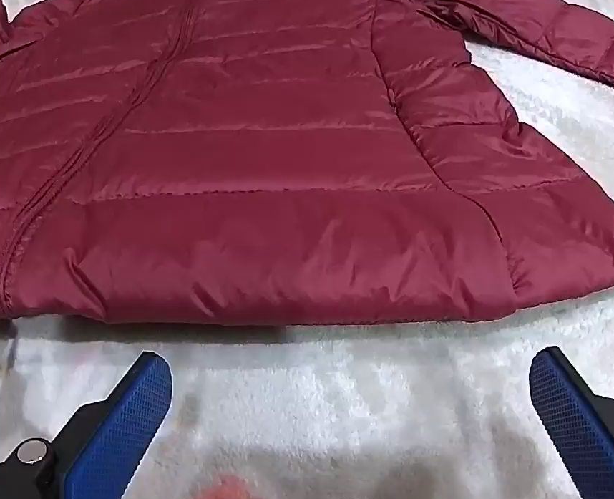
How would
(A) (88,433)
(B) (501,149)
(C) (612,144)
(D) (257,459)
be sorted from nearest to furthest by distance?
(A) (88,433) → (D) (257,459) → (B) (501,149) → (C) (612,144)

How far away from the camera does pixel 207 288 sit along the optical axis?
13.8cm

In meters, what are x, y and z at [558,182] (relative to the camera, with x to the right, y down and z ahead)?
(0.110, -0.029, 0.170)

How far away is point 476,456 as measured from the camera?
123mm

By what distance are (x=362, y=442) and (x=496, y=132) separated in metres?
0.156

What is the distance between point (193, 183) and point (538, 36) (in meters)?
0.307

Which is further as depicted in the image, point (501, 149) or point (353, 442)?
point (501, 149)

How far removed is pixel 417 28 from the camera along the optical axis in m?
0.305

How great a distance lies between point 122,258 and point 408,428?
4.37 inches

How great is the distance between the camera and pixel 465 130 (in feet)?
0.655

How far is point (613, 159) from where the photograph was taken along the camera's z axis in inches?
8.78

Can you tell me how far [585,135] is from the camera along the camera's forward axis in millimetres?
241

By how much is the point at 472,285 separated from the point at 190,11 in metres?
0.372

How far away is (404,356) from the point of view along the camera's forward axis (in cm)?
14.9

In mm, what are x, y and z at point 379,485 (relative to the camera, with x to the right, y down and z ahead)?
(21, 72, 121)

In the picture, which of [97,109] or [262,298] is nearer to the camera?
[262,298]

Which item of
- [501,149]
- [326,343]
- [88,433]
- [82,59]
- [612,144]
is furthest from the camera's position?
[82,59]

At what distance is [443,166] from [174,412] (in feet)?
0.477

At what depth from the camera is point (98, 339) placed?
163 millimetres

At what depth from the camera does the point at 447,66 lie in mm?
246

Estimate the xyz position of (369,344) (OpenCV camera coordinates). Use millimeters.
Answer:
(22, 34, 153)

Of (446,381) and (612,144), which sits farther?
(612,144)

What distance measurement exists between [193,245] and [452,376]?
0.099 metres
